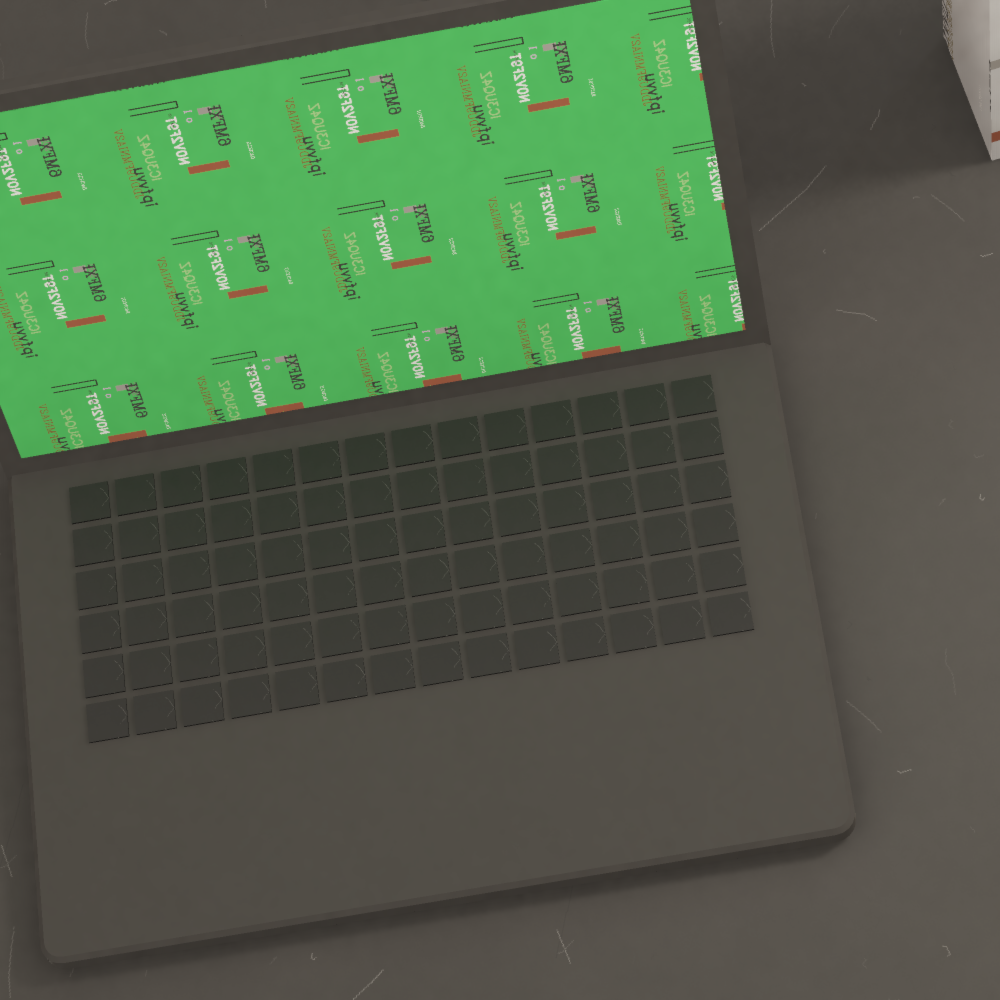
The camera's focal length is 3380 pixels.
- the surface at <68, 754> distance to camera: 4.3 feet.
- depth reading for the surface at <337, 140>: 4.1 feet.
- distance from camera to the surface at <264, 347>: 4.4 feet.
